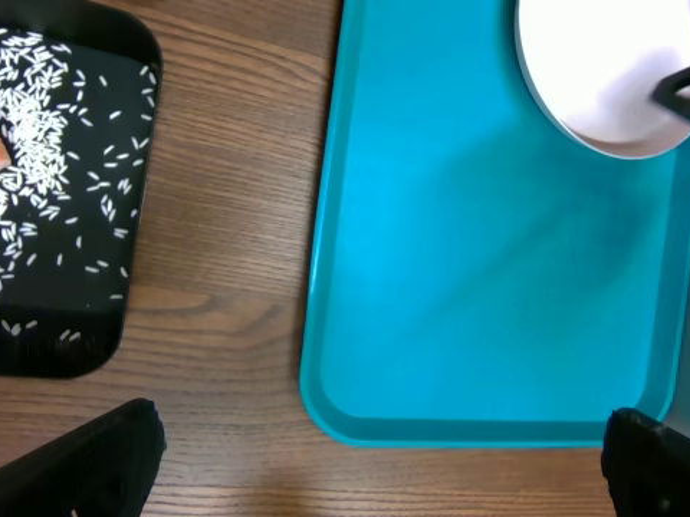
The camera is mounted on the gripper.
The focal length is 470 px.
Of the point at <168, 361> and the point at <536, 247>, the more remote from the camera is the point at <536, 247>.
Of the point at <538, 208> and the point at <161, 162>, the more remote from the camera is the point at <538, 208>.
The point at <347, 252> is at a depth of 308 millimetres.
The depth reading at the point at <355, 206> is 308 millimetres.
